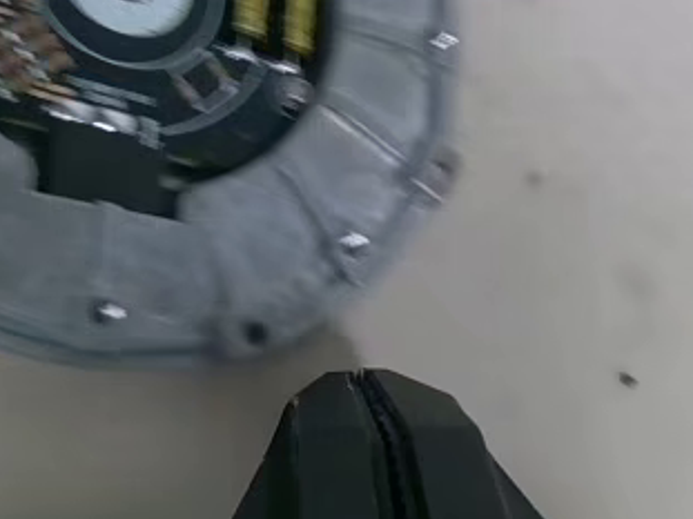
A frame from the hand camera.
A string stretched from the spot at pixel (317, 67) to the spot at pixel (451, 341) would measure 1.5 inches.
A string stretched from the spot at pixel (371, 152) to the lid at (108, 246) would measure 1.4 inches.
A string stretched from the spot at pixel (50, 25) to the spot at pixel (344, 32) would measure 1.3 inches.
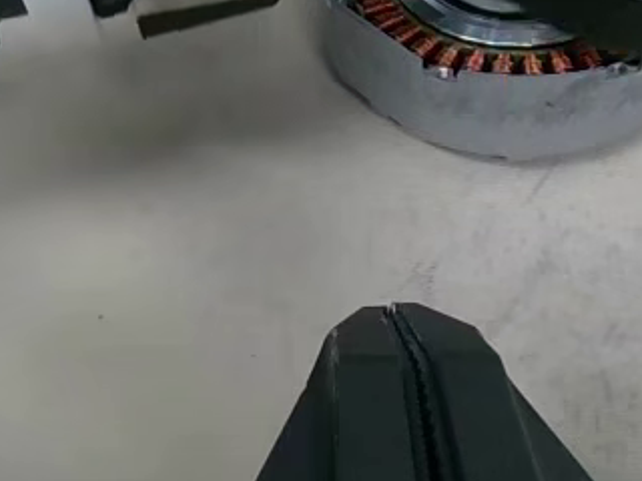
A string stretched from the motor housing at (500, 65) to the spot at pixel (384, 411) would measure 3.9 inches.
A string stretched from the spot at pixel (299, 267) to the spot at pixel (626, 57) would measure 2.9 inches.
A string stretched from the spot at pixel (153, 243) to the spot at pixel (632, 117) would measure 4.1 inches.
